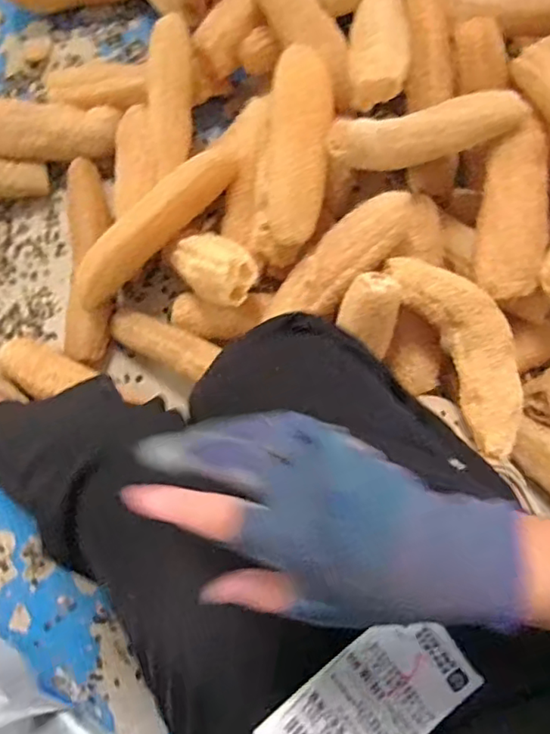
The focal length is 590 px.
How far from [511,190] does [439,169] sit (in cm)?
13.1

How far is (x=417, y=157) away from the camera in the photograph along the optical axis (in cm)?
69.1

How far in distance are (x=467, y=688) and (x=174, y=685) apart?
19.1 centimetres

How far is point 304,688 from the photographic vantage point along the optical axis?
0.365m

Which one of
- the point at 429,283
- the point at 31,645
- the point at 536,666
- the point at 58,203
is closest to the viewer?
the point at 536,666

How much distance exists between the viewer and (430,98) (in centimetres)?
72.0

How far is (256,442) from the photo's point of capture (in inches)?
11.23

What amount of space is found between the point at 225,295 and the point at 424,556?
457 mm

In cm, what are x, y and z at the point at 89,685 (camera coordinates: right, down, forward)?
(-23.2, 39.9, 73.4)

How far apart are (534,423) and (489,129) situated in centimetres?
35.3

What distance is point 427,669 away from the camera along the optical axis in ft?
1.245

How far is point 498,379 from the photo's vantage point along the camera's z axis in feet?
2.261

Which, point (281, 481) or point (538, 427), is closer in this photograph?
point (281, 481)

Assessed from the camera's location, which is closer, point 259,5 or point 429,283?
point 429,283

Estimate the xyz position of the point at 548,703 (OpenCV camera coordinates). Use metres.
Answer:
(0.174, 0.213, 0.373)

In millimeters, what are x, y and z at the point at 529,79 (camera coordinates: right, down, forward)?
(305, -344, 702)

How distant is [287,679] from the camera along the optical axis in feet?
1.225

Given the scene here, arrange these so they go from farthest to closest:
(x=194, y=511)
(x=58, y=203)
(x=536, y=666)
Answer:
1. (x=58, y=203)
2. (x=536, y=666)
3. (x=194, y=511)

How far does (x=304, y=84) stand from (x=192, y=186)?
0.613ft

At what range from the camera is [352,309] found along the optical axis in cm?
65.1

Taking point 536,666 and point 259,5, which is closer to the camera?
point 536,666

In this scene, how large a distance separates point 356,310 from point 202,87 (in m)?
0.421

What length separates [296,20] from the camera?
733mm
